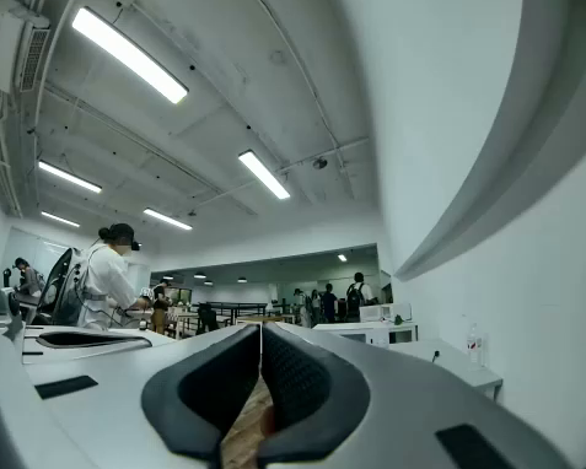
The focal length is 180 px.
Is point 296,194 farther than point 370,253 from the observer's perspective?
No

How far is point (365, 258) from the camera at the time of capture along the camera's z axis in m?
5.604

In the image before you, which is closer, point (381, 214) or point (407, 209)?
point (407, 209)

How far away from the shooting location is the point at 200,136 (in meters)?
2.318

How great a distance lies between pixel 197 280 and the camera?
594.3 cm

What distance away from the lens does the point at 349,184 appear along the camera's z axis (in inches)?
128.72

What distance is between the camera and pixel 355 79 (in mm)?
1550

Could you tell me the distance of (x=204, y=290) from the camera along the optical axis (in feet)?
18.988

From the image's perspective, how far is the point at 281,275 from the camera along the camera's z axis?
598.1cm

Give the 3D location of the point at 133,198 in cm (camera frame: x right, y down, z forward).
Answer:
(-421.7, -97.6, 383.0)

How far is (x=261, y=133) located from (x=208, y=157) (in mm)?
1148

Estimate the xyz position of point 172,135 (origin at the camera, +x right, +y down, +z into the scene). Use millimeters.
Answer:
(-1735, -1480, 2192)

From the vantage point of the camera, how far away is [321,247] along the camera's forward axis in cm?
380.8

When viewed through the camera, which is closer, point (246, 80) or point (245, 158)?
point (246, 80)

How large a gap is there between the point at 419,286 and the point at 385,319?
95.6cm

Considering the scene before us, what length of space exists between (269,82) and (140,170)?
10.147 feet

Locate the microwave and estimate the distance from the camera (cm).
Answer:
(375,333), 90.5 cm

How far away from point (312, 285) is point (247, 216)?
2.857m
